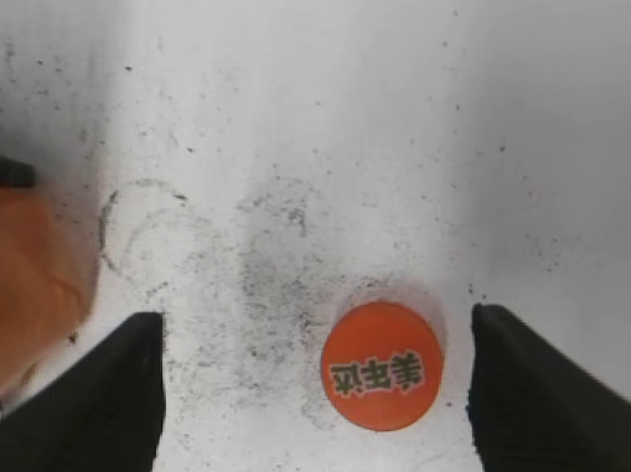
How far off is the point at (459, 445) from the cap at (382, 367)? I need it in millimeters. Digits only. 29
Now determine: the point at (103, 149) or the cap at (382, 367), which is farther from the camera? point at (103, 149)
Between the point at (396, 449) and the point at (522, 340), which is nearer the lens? point at (522, 340)
